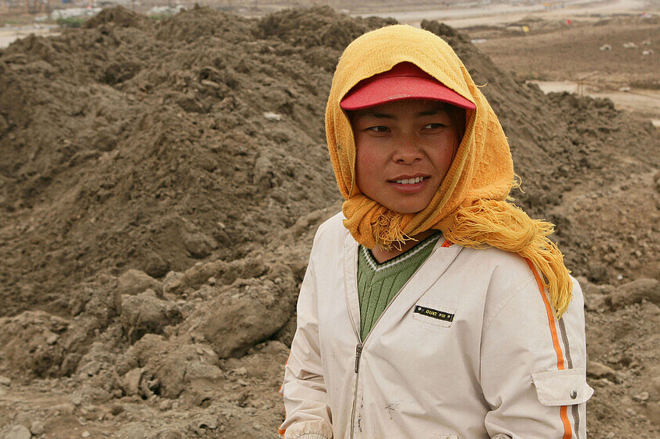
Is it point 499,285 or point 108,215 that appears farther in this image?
point 108,215

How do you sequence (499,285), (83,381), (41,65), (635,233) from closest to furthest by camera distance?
(499,285) → (83,381) → (635,233) → (41,65)

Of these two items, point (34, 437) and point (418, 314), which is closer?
point (418, 314)

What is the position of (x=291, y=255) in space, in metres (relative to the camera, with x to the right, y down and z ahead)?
(-0.30, 0.28, 4.85)

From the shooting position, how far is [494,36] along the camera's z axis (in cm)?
3877

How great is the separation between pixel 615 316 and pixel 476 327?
13.2 feet

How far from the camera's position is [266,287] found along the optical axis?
4225 mm

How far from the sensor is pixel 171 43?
1310cm

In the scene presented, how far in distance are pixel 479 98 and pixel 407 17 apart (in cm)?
5504

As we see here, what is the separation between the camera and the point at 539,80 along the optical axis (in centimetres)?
2184

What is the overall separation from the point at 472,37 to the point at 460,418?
39078 millimetres

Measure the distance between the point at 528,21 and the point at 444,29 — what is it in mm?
43714

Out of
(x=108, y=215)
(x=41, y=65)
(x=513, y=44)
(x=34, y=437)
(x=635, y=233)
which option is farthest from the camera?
(x=513, y=44)

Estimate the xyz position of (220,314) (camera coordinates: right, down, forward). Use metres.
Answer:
(-0.72, 0.62, 4.08)

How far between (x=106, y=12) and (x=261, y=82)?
8.72 metres

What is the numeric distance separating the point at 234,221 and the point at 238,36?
6.82 m

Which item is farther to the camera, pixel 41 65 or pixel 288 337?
pixel 41 65

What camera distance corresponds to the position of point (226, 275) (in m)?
4.88

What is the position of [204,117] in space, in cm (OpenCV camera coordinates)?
(-152, -124, 757)

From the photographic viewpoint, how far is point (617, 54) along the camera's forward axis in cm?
2983

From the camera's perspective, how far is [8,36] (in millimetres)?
31198

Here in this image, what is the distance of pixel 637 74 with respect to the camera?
77.3 ft

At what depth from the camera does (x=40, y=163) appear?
8.39m
